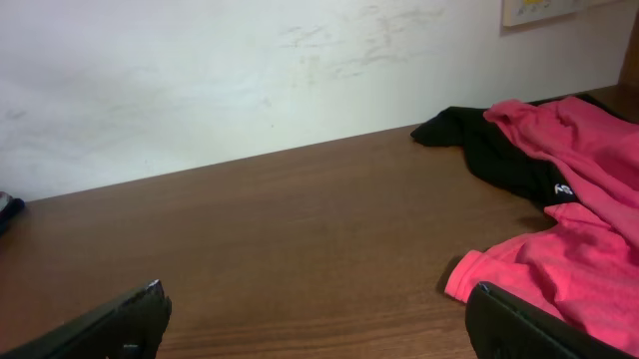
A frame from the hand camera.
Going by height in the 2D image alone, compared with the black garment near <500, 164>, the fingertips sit lower.
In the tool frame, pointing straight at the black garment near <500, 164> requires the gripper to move down.
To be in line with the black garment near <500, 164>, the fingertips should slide 0.24 meters to the right.
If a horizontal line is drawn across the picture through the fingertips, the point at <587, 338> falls below it.
